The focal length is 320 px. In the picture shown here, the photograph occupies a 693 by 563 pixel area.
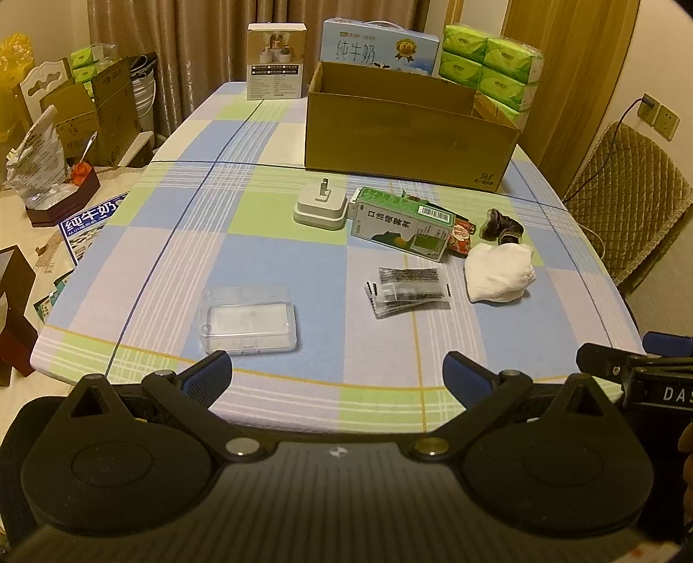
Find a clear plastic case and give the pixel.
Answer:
(249, 318)

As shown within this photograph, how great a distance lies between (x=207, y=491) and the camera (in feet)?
0.147

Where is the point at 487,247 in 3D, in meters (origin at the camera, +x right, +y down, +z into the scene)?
(0.185, -0.035, 0.372)

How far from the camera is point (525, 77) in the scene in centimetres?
56.7

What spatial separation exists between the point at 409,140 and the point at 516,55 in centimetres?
46.1

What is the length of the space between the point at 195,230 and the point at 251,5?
1.419 m

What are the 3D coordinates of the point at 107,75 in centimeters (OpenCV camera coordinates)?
(-87.6, -76.3, 80.8)

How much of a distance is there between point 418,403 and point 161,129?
191.3 cm

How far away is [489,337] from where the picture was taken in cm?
31.4

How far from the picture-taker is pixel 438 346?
302 mm

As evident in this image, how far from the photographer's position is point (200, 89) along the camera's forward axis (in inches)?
55.94

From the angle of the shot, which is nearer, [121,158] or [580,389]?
[580,389]

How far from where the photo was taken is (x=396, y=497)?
4.6 cm

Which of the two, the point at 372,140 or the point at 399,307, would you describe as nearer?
the point at 399,307

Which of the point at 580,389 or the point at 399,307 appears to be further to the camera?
the point at 399,307

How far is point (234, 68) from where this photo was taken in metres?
1.347

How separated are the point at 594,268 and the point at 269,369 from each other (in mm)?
517

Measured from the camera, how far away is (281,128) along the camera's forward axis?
22.68 inches
